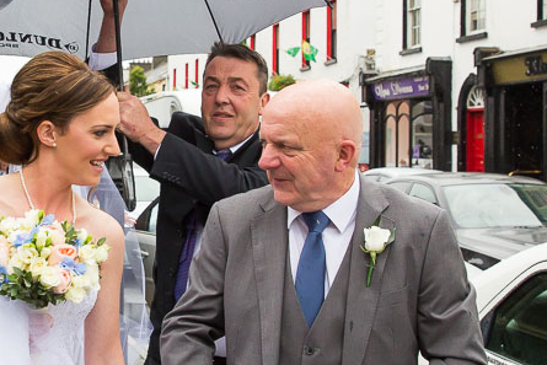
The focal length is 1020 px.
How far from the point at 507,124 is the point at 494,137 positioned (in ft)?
1.33

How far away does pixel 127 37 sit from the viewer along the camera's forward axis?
479cm

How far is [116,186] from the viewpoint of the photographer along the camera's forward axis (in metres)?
4.12

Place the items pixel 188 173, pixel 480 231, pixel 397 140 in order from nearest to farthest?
1. pixel 188 173
2. pixel 480 231
3. pixel 397 140

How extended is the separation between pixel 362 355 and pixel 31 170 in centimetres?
103

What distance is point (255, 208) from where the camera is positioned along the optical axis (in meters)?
2.87

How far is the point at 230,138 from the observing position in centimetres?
377

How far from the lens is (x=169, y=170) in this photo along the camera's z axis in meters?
3.42

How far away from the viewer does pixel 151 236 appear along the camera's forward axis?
969cm

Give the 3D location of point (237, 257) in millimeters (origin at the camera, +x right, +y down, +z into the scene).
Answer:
(-98, 205, 2796)

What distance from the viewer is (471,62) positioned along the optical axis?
2469 centimetres

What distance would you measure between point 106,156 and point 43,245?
0.43 metres

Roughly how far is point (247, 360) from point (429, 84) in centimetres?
2372

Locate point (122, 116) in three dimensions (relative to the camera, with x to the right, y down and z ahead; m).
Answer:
(-0.51, -0.22, 3.45)

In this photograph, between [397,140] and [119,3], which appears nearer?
[119,3]

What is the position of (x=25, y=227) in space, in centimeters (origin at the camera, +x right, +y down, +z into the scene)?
(-62, 11, 252)

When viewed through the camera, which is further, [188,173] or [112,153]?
[188,173]

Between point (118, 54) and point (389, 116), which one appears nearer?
point (118, 54)

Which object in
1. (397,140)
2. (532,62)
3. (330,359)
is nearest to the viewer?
(330,359)

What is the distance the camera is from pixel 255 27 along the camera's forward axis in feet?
16.1

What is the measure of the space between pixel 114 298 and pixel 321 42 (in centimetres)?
3133

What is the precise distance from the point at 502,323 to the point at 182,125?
1467 millimetres

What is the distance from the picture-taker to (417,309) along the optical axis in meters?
2.71
